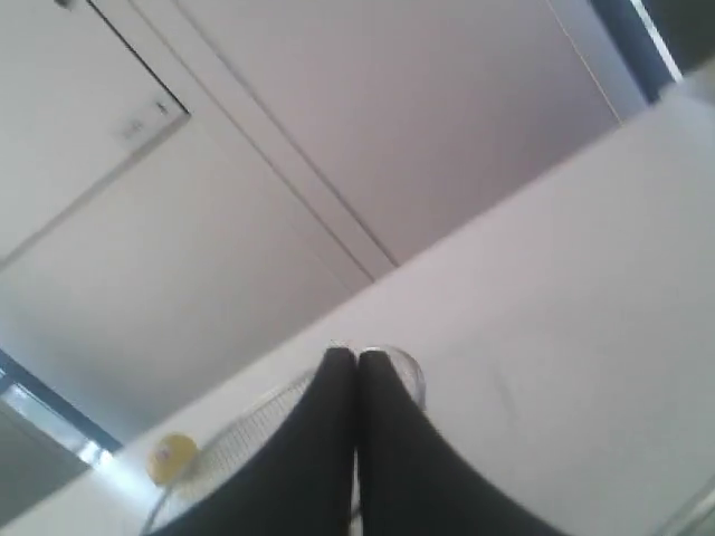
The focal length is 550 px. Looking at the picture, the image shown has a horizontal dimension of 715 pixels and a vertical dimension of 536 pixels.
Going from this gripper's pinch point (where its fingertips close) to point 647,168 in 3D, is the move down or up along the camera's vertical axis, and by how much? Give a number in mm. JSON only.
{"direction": "up", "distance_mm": 109}

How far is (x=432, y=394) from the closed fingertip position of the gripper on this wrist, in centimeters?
40.0

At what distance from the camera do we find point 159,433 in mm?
868

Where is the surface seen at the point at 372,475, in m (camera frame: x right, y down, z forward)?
(0.002, 0.032, 0.077)

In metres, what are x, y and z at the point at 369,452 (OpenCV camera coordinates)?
(0.002, 0.032, 0.084)

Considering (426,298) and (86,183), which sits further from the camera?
(86,183)

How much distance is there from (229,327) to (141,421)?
1.086ft

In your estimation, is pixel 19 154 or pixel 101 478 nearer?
pixel 101 478

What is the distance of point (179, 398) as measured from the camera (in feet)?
4.097

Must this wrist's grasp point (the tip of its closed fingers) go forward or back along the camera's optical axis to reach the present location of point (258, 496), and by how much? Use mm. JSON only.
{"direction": "back", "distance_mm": 52}

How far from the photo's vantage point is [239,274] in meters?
1.128

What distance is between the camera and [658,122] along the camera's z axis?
0.600m

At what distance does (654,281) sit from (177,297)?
0.946 metres

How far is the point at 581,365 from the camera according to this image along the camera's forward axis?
0.409 metres

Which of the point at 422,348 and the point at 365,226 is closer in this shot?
the point at 422,348

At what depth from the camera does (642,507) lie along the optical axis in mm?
304

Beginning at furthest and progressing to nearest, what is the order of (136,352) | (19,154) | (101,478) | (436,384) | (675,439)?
1. (136,352)
2. (19,154)
3. (101,478)
4. (436,384)
5. (675,439)

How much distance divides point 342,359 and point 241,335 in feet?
3.672

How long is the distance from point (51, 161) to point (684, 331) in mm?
1038

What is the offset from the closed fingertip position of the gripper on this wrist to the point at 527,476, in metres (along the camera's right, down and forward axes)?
(0.112, 0.120, 0.249)

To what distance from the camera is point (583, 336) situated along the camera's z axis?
1.408 feet

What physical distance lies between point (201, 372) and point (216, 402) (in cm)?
40.0

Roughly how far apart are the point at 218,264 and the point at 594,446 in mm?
885

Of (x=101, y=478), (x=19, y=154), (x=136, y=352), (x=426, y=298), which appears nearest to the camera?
(x=426, y=298)

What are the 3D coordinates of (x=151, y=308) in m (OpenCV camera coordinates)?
(-0.430, 0.135, 1.162)

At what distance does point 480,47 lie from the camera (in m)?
0.942

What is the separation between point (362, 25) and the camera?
0.931 m
